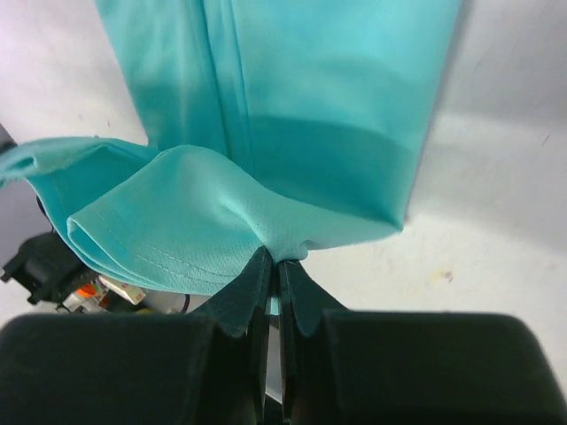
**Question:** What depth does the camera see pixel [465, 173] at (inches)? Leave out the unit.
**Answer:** 7.0

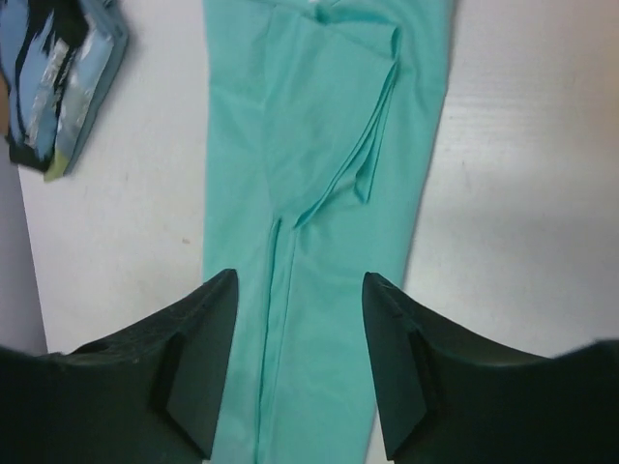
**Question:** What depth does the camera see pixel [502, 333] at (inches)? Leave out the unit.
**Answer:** 11.7

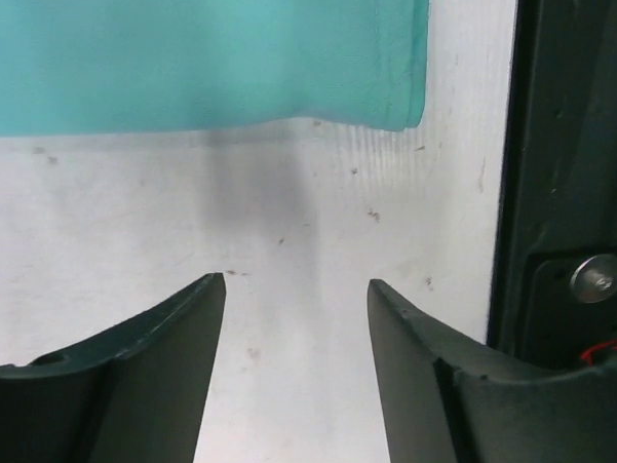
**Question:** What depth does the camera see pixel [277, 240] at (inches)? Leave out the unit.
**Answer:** 8.2

